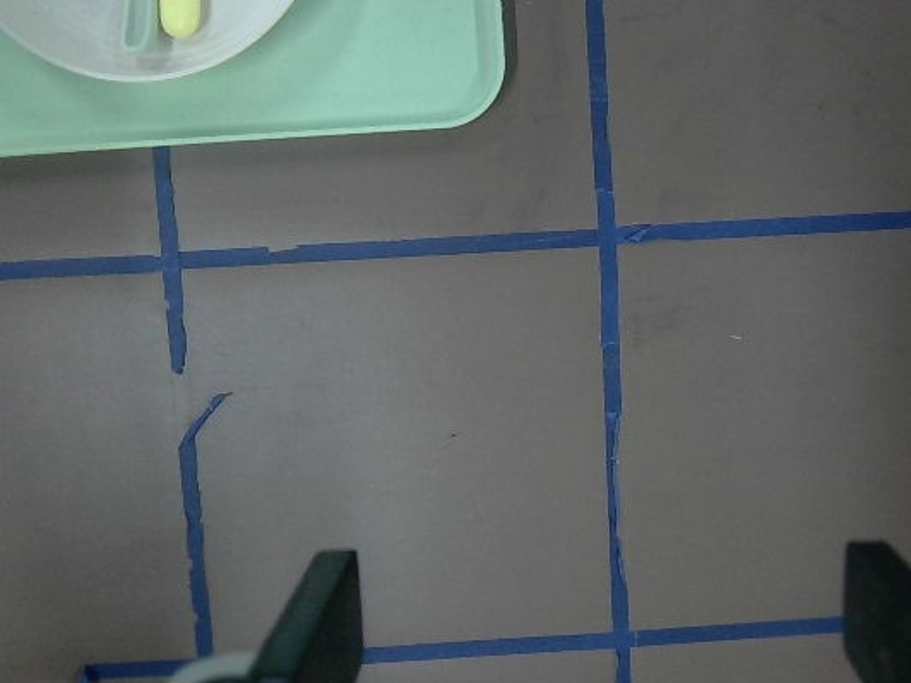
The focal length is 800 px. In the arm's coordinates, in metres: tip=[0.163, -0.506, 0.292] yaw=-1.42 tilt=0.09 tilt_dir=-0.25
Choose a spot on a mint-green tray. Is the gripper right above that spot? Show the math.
Mint-green tray: at (387, 43)
Where the gripper would land: (546, 369)
Error right in the image: about -0.083 m
Error up in the image: about 0.182 m
Image right, in the arm's axes = (cos(yaw), sin(yaw)) = (cos(-1.42), sin(-1.42)) = (0.150, -0.989)
Image up, in the arm's axes = (-sin(yaw), cos(yaw)) = (0.989, 0.150)
Move = error right * image right + error up * image up = -0.083 * (0.150, -0.989) + 0.182 * (0.989, 0.150) = (0.168, 0.109) m
Goal = tip + move = (0.163, -0.506) + (0.168, 0.109) = (0.331, -0.397) m
Length of the move = sqrt(0.168^2 + 0.109^2) = 0.200 m
Lined up (within 0.02 m)? 0.200 >= 0.02, so no
